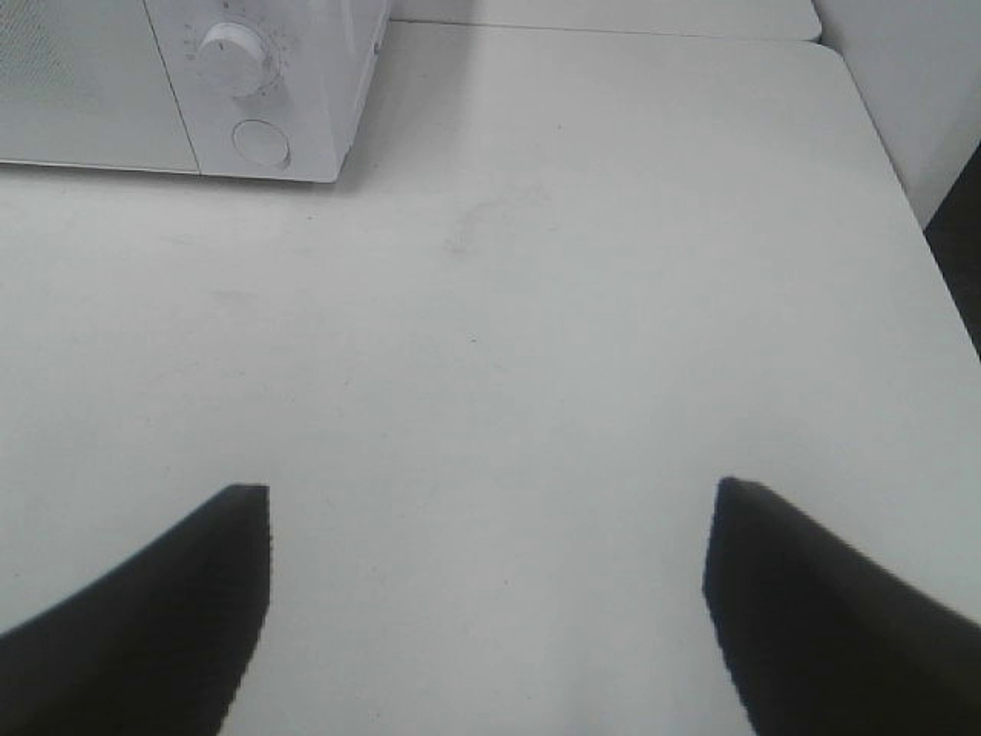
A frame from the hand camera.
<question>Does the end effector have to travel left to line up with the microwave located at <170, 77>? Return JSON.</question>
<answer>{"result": true}</answer>
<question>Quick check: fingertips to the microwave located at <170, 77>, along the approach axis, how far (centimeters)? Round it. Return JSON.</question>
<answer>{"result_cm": 39}</answer>
